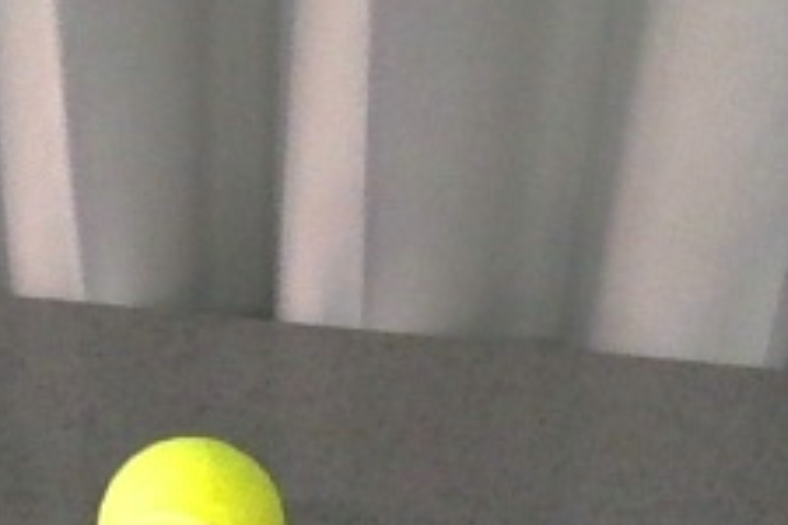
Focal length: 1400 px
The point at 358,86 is 5.1 in above the work surface.
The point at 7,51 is 5.2 in above the work surface.
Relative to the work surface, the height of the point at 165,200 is 2.2 in.
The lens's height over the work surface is 13.9 in.
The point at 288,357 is 0.0 in above the work surface.
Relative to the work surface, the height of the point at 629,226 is 2.5 in.
